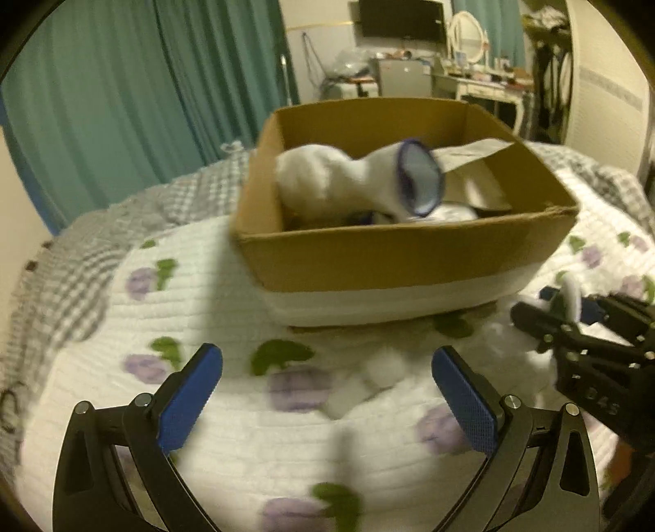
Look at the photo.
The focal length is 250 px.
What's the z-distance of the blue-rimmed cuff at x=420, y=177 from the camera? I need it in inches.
approx. 5.7 in
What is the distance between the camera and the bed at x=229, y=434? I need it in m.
approx. 0.148 m
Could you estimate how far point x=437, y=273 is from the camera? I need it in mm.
approx. 124 mm
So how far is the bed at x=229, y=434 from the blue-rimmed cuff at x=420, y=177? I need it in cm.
approx. 22.1 cm
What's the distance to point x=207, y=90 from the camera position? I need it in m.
approx. 1.424 m
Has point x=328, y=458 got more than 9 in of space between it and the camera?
no
